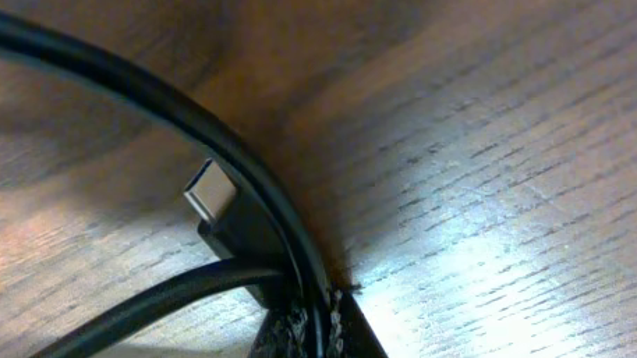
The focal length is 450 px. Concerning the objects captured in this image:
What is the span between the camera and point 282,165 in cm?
7.7

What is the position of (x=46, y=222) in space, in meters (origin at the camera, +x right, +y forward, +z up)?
(-0.049, 0.080, -0.008)

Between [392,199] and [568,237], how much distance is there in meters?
0.037

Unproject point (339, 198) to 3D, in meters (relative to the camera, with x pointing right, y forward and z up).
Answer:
(0.004, 0.081, -0.003)

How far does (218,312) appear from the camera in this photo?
0.096m

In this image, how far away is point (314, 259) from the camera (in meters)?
0.085

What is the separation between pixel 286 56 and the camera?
66 millimetres

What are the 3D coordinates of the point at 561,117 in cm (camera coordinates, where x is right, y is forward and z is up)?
(4.0, 7.5, 1.0)

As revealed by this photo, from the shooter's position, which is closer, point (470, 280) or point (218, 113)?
point (218, 113)

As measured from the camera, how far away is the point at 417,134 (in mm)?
75

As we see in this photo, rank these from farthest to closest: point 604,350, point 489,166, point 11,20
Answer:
point 604,350 > point 489,166 > point 11,20

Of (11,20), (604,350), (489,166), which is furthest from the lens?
(604,350)

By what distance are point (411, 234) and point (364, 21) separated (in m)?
0.042

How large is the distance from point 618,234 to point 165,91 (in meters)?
0.088

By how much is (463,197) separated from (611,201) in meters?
0.028

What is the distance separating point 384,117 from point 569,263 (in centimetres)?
5.3

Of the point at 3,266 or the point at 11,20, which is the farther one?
the point at 3,266

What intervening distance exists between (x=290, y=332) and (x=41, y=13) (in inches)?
2.48

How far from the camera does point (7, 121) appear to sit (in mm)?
69

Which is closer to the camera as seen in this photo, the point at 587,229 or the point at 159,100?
the point at 159,100

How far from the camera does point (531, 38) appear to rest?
0.067m

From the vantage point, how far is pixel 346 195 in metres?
0.081

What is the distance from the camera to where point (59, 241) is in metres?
0.083
